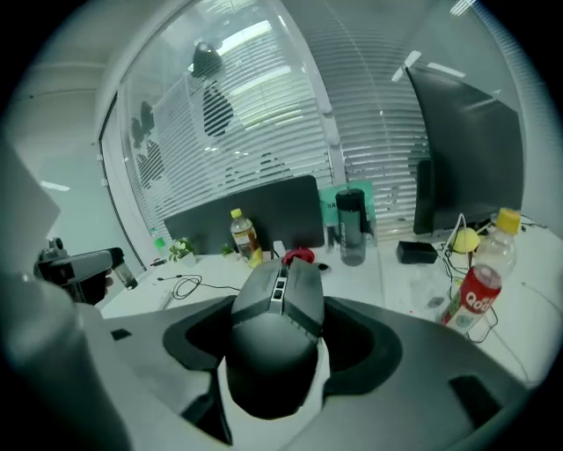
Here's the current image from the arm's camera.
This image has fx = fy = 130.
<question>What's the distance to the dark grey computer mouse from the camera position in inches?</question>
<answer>2.8</answer>
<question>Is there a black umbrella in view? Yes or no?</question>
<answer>No.</answer>
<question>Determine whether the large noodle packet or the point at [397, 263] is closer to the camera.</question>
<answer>Not found.</answer>
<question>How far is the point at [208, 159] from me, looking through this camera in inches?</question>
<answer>18.2</answer>
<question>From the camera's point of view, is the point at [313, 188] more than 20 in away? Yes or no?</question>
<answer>No.</answer>
